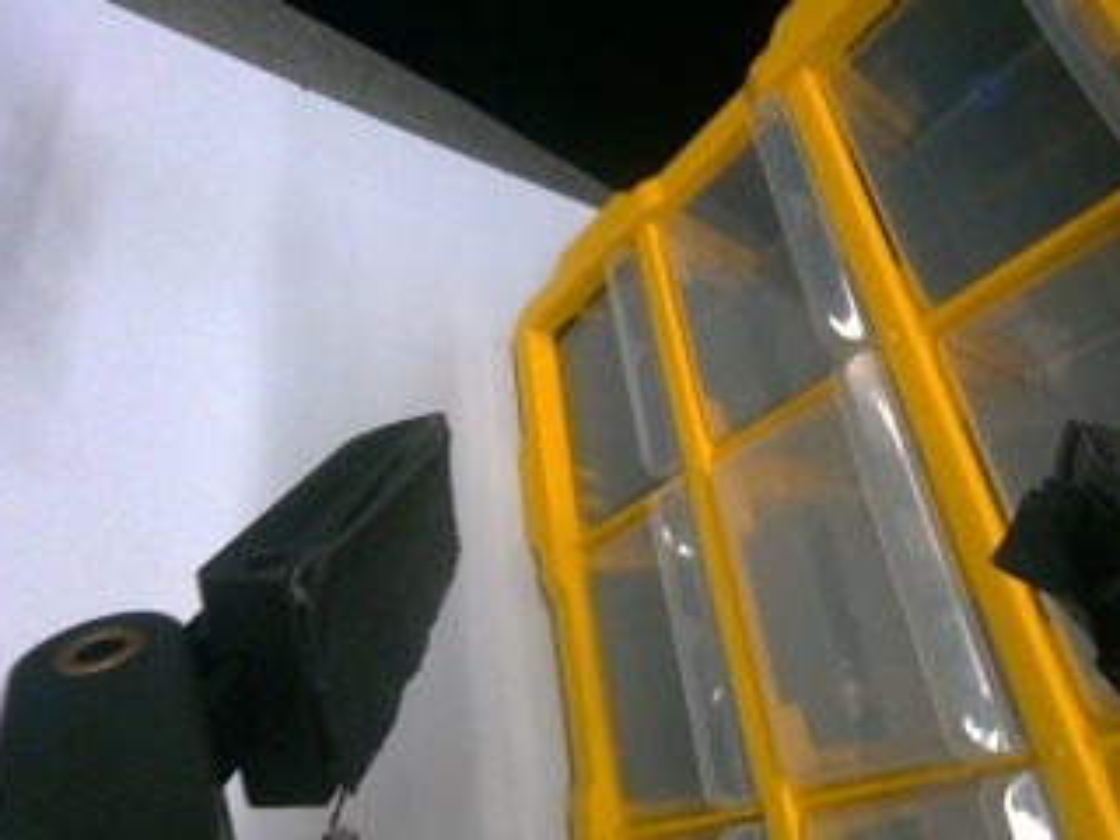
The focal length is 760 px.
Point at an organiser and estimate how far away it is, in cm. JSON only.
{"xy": [887, 701], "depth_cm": 22.3}
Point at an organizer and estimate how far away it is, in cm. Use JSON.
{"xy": [999, 232], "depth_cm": 22.4}
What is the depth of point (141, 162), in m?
0.33
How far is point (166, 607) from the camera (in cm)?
26.0
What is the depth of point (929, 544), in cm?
21.3
